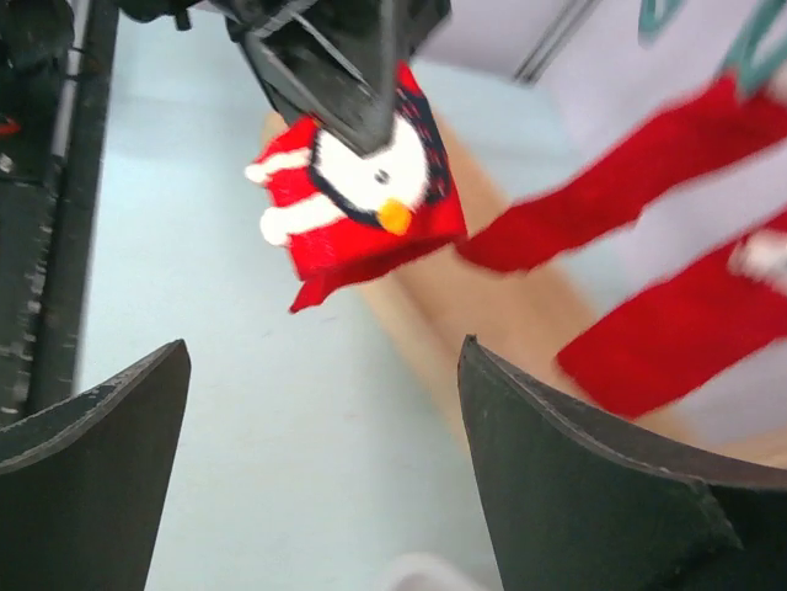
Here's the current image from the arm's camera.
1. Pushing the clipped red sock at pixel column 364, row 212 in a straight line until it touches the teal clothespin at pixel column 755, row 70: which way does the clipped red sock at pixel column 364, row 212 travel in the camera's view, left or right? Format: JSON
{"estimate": "right"}
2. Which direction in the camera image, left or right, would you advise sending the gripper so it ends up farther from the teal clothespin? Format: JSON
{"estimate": "left"}
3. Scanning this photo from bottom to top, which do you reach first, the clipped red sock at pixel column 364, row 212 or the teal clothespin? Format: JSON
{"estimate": "the clipped red sock"}
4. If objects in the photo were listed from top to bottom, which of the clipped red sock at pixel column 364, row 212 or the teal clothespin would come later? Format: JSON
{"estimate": "the clipped red sock"}
